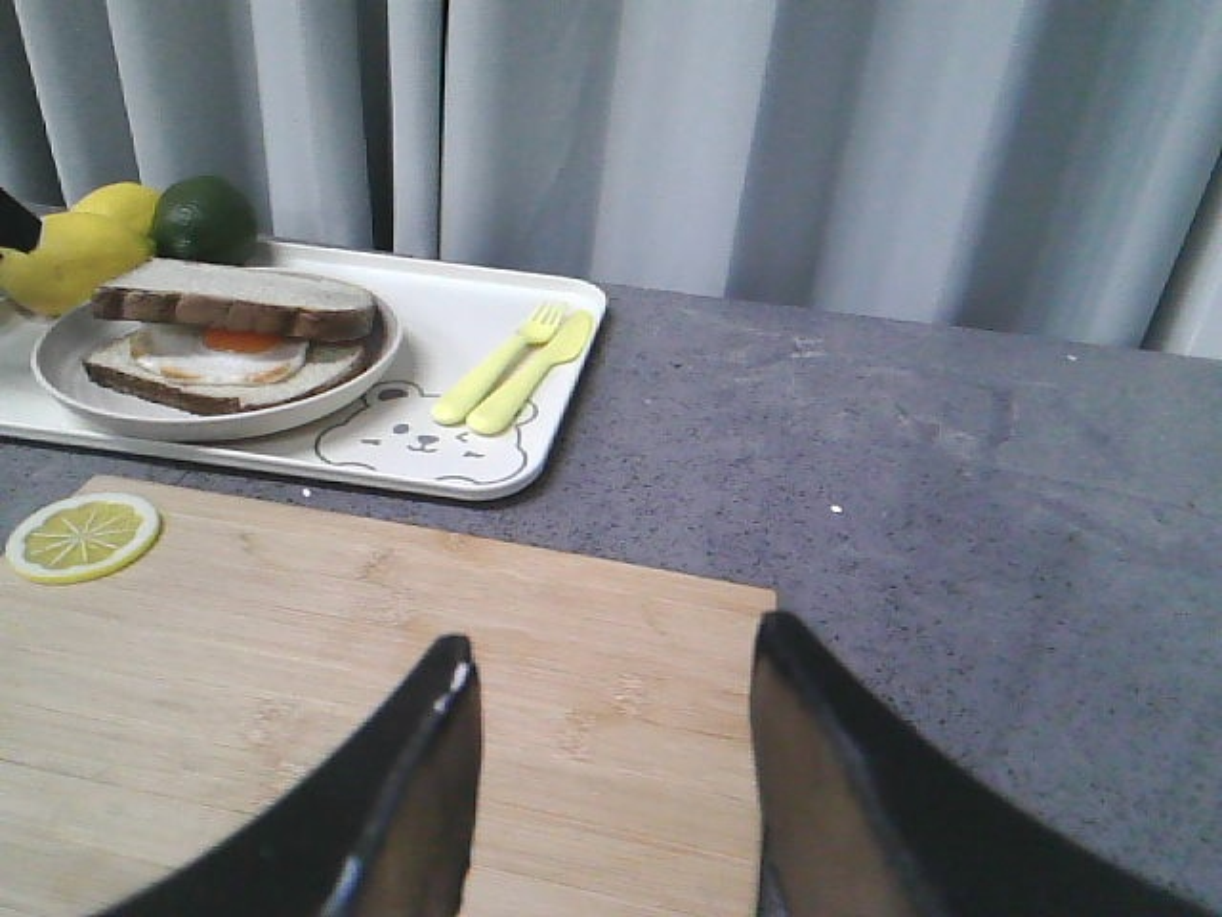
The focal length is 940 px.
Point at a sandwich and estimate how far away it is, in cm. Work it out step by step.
Pixel: (226, 339)
Opposite edges: (130, 330), (371, 357)
Apparent size = sqrt((371 - 130)^2 + (357 - 330)^2) = 243 px
Physical size: about 14.0 cm
Distance = focal length * physical size / apparent size = 940 * 14.0 / 243 = 54.2 cm
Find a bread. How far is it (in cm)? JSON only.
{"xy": [201, 295], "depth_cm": 51.1}
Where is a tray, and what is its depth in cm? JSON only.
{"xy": [384, 444], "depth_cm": 51.0}
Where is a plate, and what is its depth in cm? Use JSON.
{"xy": [79, 333], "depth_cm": 54.6}
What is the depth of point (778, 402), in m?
0.579
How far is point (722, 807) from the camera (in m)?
0.317
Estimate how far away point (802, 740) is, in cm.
8.9
